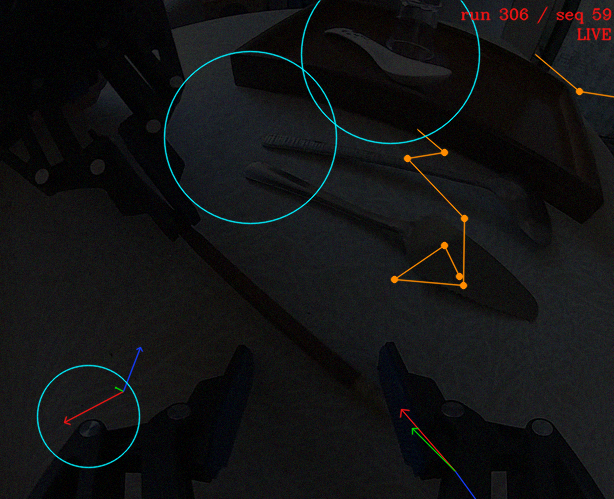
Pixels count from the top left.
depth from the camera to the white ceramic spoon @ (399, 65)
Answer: The distance between the lens and the white ceramic spoon @ (399, 65) is 18.9 centimeters.
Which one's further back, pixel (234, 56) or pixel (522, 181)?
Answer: Between pixel (234, 56) and pixel (522, 181), the one lying at greater depth is pixel (234, 56).
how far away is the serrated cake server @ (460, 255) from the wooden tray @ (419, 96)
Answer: A straight line from the wooden tray @ (419, 96) to the serrated cake server @ (460, 255) would be 9.7 centimeters long.
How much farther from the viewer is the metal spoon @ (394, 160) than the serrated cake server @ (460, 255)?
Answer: Taking the serrated cake server @ (460, 255) as the reference, the metal spoon @ (394, 160) is farther away by 2.4 centimeters.
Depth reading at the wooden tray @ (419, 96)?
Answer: From where the picture was taken, the wooden tray @ (419, 96) is about 16.3 centimeters away.
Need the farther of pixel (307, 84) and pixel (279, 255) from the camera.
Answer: Of pixel (307, 84) and pixel (279, 255), the one sitting further away is pixel (307, 84).
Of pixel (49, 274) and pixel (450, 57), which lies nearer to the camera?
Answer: Measured from the camera, the closer of pixel (49, 274) and pixel (450, 57) is pixel (49, 274).
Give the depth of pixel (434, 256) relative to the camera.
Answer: The range from the camera to pixel (434, 256) is 13.9 centimeters.
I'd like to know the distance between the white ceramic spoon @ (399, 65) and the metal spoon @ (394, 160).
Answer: The direct distance between the white ceramic spoon @ (399, 65) and the metal spoon @ (394, 160) works out to 8.7 centimeters.
